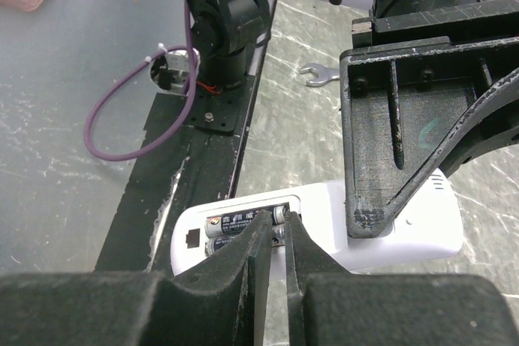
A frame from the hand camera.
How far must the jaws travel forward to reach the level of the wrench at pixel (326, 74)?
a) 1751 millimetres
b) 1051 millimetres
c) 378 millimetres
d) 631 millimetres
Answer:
c) 378 millimetres
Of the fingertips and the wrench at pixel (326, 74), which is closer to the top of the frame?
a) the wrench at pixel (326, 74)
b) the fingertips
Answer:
a) the wrench at pixel (326, 74)
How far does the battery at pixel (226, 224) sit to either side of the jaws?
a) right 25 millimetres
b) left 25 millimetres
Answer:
b) left 25 millimetres
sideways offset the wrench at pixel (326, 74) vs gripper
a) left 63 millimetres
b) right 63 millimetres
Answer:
b) right 63 millimetres
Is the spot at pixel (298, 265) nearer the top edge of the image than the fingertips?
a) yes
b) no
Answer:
b) no
